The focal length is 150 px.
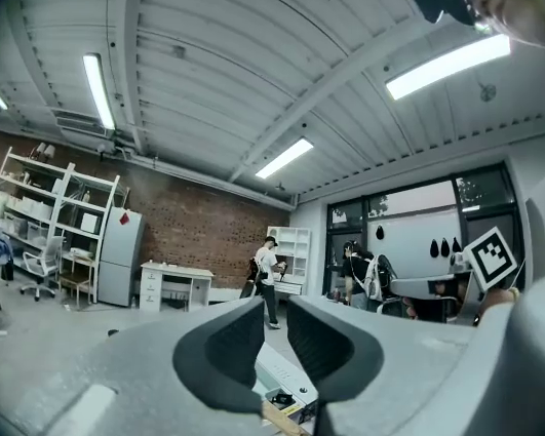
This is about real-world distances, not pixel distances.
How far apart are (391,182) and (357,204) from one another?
3.016 feet

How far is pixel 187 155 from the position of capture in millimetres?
2916

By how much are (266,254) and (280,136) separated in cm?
197.1

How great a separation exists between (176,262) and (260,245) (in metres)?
2.00

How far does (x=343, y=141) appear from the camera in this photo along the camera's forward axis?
208.5cm

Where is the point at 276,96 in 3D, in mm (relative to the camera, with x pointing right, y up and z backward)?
(37, 1438, -1572)

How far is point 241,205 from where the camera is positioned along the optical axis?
3824mm

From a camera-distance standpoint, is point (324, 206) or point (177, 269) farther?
point (324, 206)

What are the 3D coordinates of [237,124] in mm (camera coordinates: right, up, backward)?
(-522, 1379, -2076)

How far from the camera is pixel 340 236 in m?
3.36

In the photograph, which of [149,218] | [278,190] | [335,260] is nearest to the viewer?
[149,218]

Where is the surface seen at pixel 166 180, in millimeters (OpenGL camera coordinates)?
(-2266, 818, -2943)

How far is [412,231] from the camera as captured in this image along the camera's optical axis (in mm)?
2144

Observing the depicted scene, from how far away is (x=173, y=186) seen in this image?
3016 mm

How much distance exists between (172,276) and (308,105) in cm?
356.2

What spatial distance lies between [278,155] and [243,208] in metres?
2.01

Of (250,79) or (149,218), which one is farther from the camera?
(149,218)

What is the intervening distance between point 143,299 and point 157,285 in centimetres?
34.9

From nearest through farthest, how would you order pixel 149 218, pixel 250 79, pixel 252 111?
1. pixel 250 79
2. pixel 252 111
3. pixel 149 218

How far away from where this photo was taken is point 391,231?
2.46 m

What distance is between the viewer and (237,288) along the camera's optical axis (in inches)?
136.68

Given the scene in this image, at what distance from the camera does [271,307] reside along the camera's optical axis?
8.085ft
